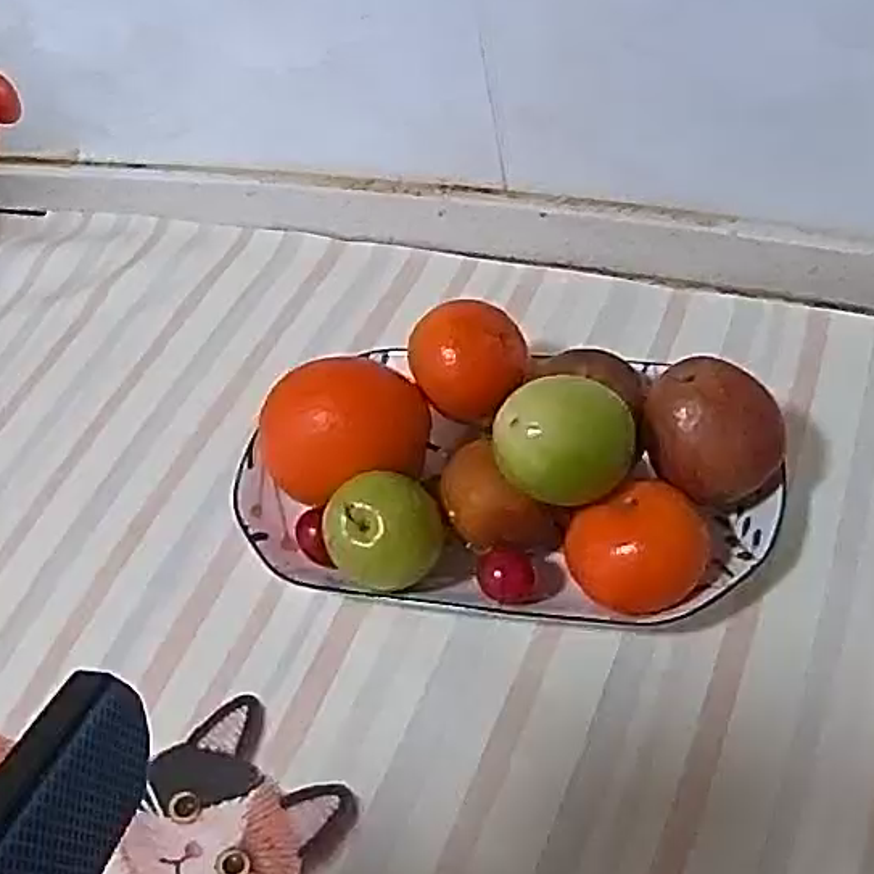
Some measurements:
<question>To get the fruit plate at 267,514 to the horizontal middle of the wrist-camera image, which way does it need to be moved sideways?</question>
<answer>right</answer>
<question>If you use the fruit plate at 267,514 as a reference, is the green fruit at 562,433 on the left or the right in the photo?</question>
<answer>right</answer>
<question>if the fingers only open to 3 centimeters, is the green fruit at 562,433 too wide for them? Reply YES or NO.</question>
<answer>YES</answer>
